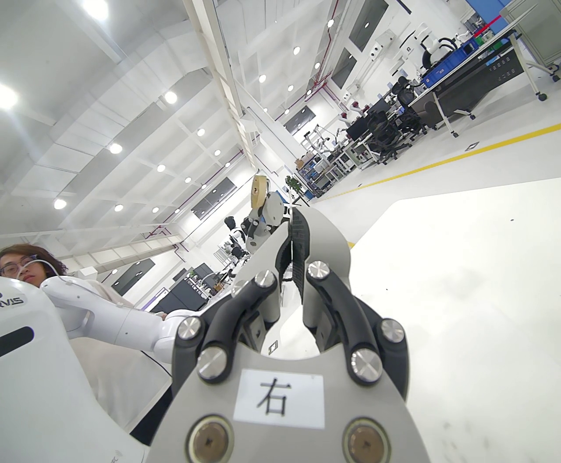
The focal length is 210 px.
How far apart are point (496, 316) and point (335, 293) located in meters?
0.279

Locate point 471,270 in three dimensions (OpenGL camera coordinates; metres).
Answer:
(0.281, -0.077, -0.303)

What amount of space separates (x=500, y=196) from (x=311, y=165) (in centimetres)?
657.1

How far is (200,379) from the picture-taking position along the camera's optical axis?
0.064m

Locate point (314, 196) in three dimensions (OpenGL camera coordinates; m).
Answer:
(1.017, 0.814, -7.170)

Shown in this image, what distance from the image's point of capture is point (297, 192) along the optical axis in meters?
6.691

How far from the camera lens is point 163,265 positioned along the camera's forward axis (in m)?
7.019

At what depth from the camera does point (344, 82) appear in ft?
23.267

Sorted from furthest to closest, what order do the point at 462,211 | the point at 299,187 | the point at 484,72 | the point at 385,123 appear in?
the point at 299,187, the point at 385,123, the point at 484,72, the point at 462,211

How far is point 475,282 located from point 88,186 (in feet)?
20.294

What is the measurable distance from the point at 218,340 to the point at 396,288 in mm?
416

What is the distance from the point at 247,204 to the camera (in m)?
7.375

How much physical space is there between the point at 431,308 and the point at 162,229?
27.432 ft

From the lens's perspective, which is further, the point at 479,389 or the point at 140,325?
the point at 140,325

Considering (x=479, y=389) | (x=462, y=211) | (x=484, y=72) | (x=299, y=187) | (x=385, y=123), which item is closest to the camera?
(x=479, y=389)

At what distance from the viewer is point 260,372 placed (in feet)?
0.221

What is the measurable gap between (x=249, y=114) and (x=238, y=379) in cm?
636.5

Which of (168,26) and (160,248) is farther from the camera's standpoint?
(160,248)

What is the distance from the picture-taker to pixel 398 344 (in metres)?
0.078

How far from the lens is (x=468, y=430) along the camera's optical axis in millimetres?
171

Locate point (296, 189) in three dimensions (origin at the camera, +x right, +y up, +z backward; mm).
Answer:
(364, 1004, -6725)

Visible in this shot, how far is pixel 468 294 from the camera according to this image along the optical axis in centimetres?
27.9

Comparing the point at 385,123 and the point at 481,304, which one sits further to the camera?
the point at 385,123
